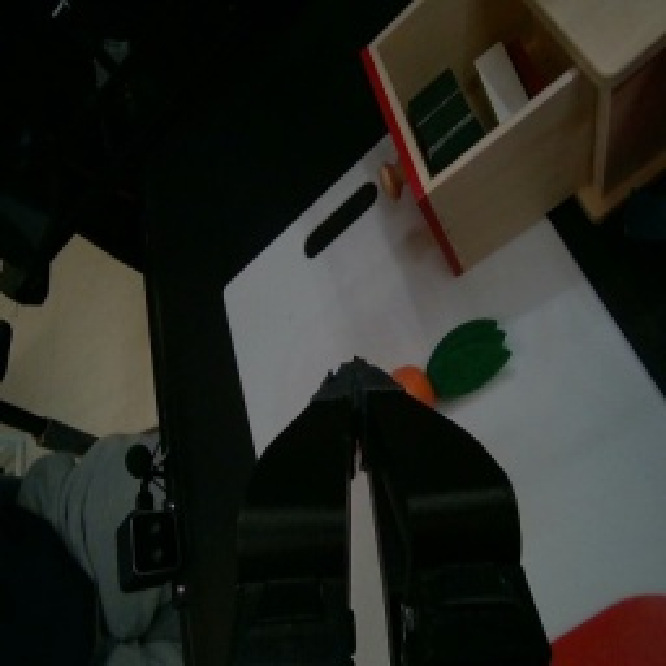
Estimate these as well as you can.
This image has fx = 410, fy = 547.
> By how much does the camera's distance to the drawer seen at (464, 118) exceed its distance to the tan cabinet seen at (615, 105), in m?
0.080 metres.
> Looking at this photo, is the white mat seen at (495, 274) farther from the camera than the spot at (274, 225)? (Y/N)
N.
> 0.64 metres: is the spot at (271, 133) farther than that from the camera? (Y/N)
N.
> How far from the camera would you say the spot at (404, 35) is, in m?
0.278 metres.
